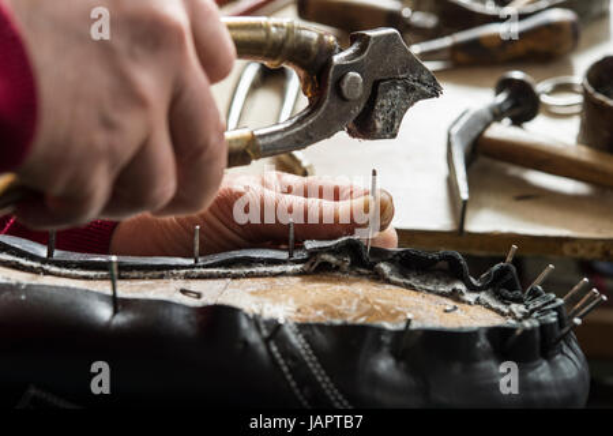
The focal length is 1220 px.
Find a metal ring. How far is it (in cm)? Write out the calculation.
Location: (561, 101)
Endpoints: (537, 90), (582, 100)
Span in pixels = sqrt((582 - 537)**2 + (100 - 90)**2) = 46 px
Real span ~ 2.3 cm
Distance = focal length * real span / span in pixels = 1220 * 2.3 / 46 = 61.0 cm
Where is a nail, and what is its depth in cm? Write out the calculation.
Location: (372, 210)
Endpoints: (369, 255), (375, 169)
Span in pixels = sqrt((375 - 369)**2 + (255 - 169)**2) = 86 px
Real span ~ 2.8 cm
Distance = focal length * real span / span in pixels = 1220 * 2.8 / 86 = 39.7 cm
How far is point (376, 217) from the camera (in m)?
0.401
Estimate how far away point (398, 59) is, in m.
0.378
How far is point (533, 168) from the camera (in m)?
0.535
